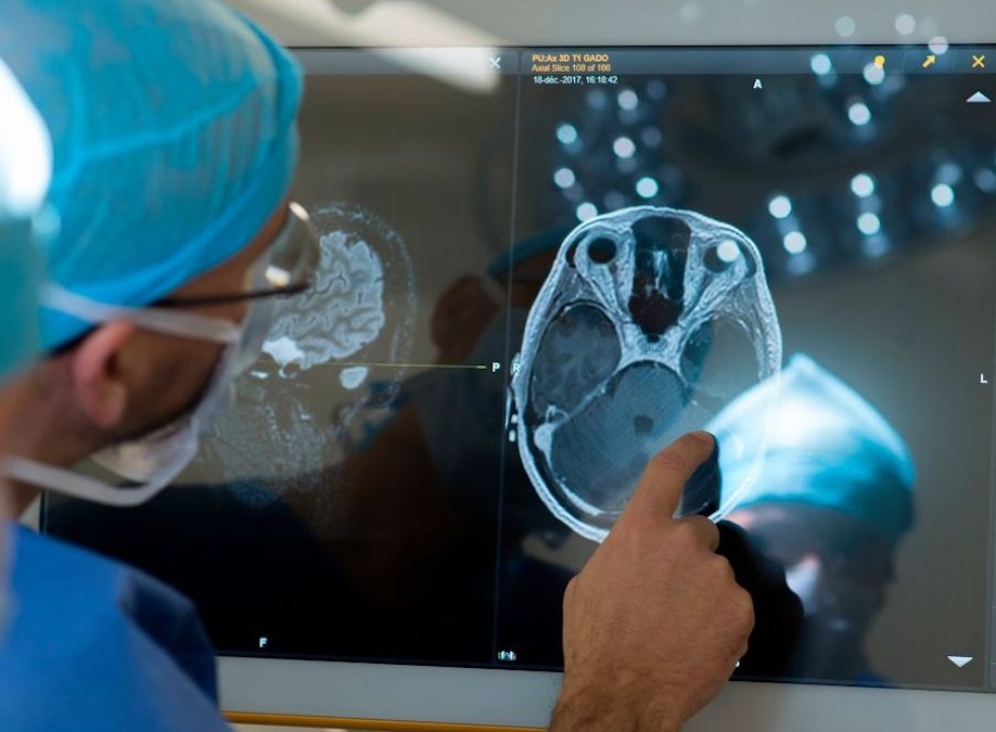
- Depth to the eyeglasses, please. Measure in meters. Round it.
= 1.3
